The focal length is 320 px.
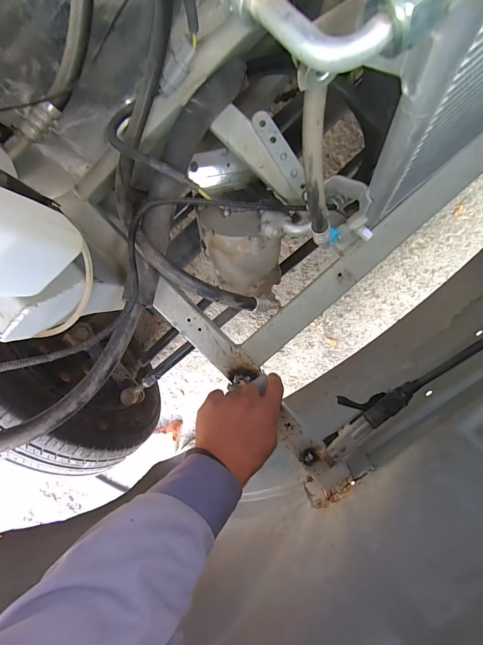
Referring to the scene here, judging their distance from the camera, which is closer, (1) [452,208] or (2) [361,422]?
(2) [361,422]

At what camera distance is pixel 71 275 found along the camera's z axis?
312 millimetres

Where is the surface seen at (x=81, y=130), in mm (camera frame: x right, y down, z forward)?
(-194, -233, 389)

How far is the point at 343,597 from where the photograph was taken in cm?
30.8

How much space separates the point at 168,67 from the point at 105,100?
8.5 centimetres

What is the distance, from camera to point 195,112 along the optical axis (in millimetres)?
388

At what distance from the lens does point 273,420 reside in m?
0.38

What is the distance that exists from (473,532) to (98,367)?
398 mm

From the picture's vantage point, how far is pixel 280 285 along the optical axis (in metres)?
0.88

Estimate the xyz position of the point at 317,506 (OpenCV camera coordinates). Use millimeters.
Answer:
(107, 257, 447)

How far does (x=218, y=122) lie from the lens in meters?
0.42

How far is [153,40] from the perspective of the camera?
1.163ft

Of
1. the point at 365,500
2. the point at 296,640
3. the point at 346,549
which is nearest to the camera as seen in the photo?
the point at 296,640

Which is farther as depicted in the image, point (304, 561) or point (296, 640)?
point (304, 561)

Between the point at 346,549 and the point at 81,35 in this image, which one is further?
the point at 346,549

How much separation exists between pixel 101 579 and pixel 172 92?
51.2 centimetres

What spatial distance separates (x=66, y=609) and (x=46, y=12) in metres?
0.45

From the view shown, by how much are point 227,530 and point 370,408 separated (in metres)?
0.28

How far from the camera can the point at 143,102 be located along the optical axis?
0.39 meters

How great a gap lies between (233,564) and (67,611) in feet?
0.82

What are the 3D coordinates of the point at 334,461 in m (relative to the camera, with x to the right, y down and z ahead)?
(0.126, 0.189, 0.434)

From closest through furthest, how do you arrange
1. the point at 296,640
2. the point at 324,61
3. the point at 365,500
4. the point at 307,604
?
the point at 324,61 < the point at 296,640 < the point at 307,604 < the point at 365,500

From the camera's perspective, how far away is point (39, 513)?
1013mm
